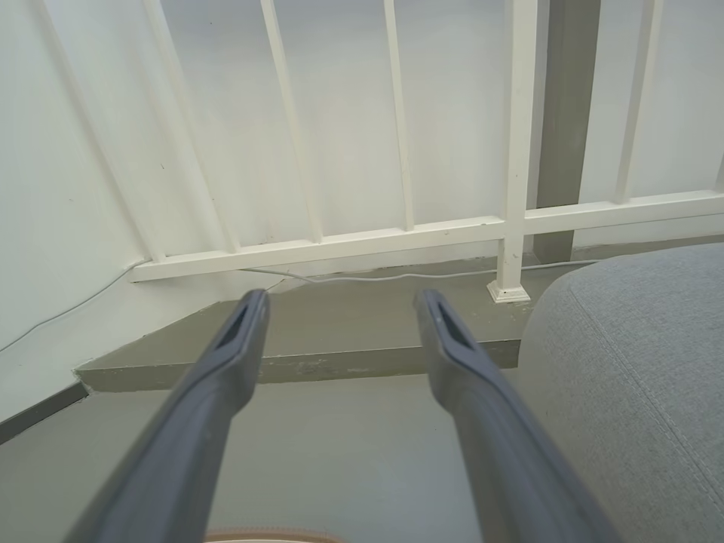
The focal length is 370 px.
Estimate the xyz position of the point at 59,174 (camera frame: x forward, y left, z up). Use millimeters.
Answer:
(671, 599, 193)

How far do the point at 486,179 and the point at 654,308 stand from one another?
2.123ft

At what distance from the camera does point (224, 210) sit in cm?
74.5

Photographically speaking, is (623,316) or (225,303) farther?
(225,303)

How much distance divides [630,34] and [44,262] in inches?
48.21

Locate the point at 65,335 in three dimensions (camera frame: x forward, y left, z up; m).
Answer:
(0.754, 0.657, -0.142)

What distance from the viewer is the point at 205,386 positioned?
7.1 centimetres

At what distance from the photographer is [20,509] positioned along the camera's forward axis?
57.6 centimetres

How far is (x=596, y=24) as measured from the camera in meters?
0.703

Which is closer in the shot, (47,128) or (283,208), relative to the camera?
(47,128)

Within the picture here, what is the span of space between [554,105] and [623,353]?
66.0cm

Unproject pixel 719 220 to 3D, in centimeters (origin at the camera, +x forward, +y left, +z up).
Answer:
(86.7, -80.4, 11.5)

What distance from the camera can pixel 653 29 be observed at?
56.9 centimetres

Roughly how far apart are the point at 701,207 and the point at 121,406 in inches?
47.49

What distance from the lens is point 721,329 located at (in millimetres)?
295

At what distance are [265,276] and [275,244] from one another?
26.3 centimetres

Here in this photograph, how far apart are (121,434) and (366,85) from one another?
910 millimetres

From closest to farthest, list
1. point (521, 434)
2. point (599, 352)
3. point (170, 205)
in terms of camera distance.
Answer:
1. point (521, 434)
2. point (599, 352)
3. point (170, 205)

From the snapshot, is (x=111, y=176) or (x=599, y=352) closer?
(x=599, y=352)

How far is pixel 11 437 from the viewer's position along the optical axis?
2.377ft

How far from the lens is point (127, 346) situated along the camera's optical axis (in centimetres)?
84.5

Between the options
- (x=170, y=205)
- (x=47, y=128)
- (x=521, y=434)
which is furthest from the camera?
(x=170, y=205)

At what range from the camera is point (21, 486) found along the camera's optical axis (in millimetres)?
617
